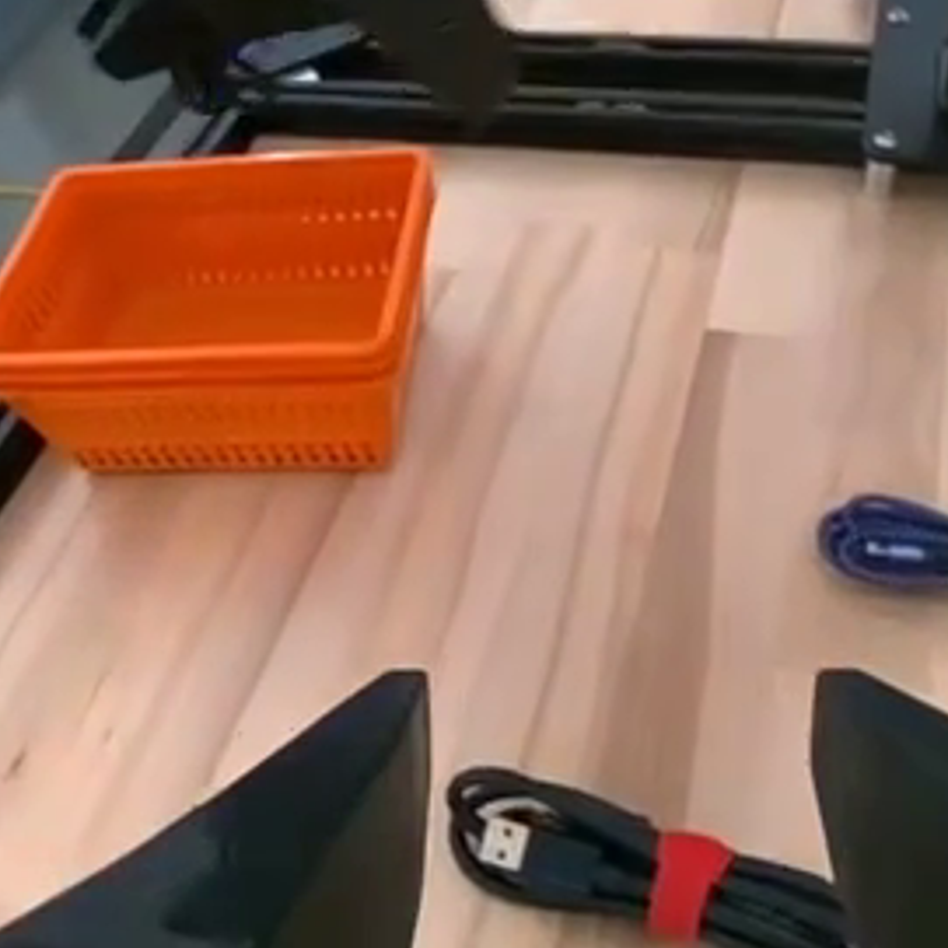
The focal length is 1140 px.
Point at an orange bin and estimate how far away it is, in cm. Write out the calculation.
Location: (194, 316)
Edge pixels: (192, 162), (197, 466)
Apparent size = √((197 − 192)² + (466 − 162)²) = 304 px
Actual size ≈ 12.2 cm
Depth = focal length × actual size ÷ apparent size = 1140 × 12.2 ÷ 304 = 45.8 cm
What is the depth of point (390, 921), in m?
0.088
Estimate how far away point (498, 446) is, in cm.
43.0
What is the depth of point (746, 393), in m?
0.434
